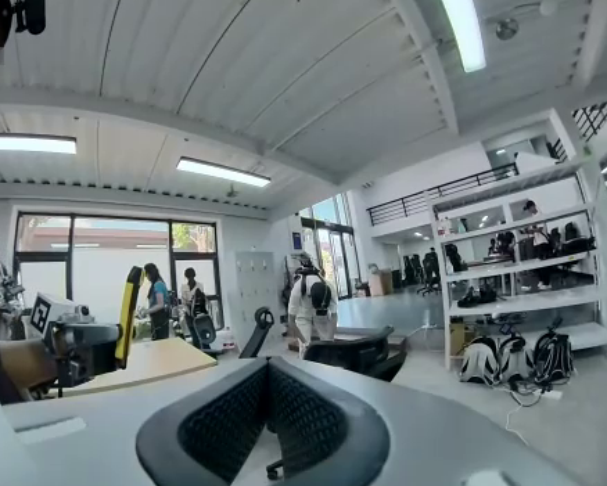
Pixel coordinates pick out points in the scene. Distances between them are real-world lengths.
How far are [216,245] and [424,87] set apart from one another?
406.4 cm

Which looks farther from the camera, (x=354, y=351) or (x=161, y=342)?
(x=161, y=342)

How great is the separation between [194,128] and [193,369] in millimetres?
2061

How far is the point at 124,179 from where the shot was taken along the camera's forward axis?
2.253 metres

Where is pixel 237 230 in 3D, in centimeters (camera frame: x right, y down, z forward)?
(-134.0, -26.7, 412.4)

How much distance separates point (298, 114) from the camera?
6.588 ft

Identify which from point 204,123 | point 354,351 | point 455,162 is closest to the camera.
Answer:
point 354,351

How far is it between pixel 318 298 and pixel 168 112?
2133mm

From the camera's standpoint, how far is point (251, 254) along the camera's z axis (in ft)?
12.138

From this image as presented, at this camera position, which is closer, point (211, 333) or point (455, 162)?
point (211, 333)

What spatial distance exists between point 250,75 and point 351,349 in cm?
198.1

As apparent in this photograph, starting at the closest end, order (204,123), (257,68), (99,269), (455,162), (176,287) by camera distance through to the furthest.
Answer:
(257,68)
(204,123)
(99,269)
(176,287)
(455,162)

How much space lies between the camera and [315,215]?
560.3cm

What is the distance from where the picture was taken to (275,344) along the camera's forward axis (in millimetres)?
3725

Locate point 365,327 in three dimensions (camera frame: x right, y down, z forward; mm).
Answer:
(1105, 1456, 3479)

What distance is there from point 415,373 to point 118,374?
274.4 centimetres

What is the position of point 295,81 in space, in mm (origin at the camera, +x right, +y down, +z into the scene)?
(-24, -1412, 1585)

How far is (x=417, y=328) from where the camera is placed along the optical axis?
2719 millimetres

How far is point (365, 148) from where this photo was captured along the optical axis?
9.352 ft

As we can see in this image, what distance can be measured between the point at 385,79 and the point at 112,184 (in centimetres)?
367.3

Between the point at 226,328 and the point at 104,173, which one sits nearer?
the point at 104,173

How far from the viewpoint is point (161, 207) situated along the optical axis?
3.004 metres

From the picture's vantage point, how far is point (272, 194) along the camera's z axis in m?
3.985
